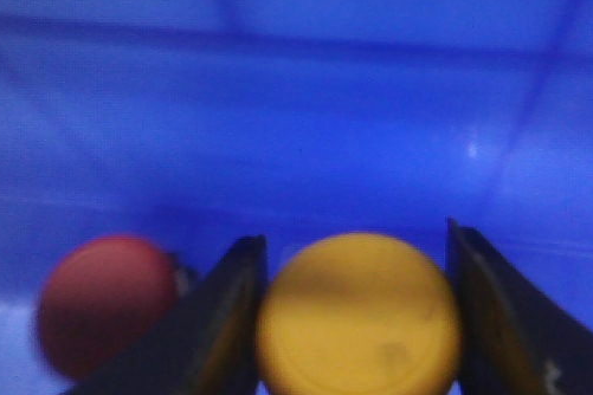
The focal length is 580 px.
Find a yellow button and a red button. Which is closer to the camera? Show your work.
Yellow button: at (360, 323), depth ≈ 9.1 cm
Red button: at (104, 303), depth ≈ 15.3 cm
Compare the depths: 9.1 < 15.3
Closer to the camera: yellow button
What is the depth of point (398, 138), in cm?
16.8
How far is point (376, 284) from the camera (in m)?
0.10
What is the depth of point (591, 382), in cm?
6.6
